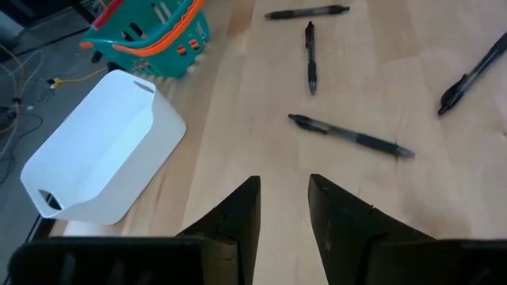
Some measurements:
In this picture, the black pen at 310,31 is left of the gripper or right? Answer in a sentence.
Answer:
The black pen at 310,31 lies to the gripper's right.
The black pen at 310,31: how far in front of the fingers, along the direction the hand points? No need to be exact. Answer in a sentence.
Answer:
The along-axis distance from the fingertips to the black pen at 310,31 works out to 315 mm.
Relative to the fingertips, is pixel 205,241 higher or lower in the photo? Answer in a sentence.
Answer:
In the photo, pixel 205,241 appears lower than the fingertips.
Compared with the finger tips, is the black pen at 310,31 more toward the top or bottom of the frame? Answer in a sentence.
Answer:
The black pen at 310,31 is nearer the top of the frame than the finger tips.
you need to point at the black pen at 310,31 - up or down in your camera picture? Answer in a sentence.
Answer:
In image space, the end effector points at the black pen at 310,31 after moving up.
